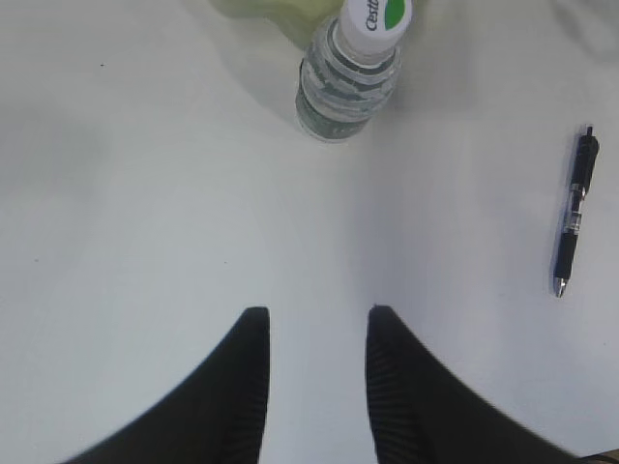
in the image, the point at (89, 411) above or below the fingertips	below
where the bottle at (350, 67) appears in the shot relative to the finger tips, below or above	above
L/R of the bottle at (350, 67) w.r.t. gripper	right
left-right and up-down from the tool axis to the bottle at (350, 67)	right by 18 millimeters, up by 59 millimeters
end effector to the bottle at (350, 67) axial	170 millimeters
